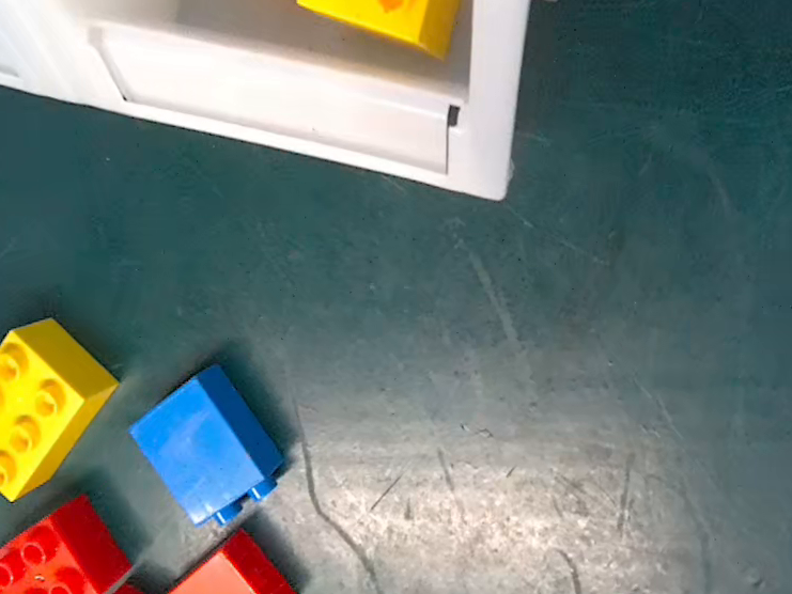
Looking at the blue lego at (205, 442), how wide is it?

Roughly 3.6 centimetres.

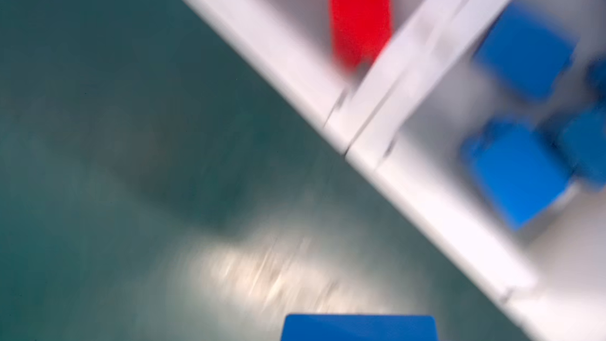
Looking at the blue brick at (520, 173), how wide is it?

Roughly 3.7 centimetres.

